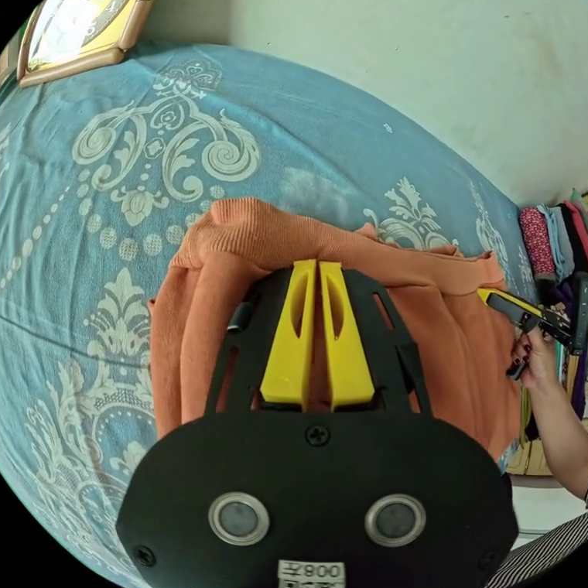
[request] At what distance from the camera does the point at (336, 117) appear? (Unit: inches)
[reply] roughly 14.2 inches
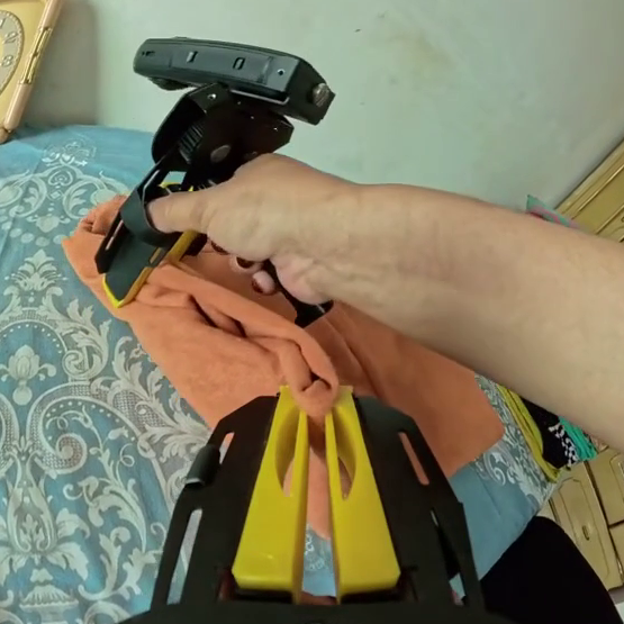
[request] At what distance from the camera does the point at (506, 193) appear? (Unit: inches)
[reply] roughly 61.5 inches
